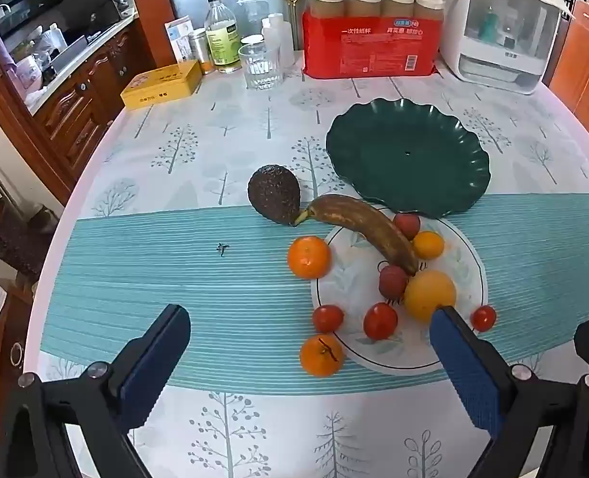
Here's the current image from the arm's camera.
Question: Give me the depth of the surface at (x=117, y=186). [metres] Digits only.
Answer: 0.437

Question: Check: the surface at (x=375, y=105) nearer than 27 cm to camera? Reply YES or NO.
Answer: NO

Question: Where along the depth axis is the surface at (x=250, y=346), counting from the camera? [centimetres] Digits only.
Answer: 28.8

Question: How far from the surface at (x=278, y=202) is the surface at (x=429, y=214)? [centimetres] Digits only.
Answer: 17.5

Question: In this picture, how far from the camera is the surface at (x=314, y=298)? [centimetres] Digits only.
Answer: 30.8

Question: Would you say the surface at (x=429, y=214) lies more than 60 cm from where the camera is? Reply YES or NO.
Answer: NO

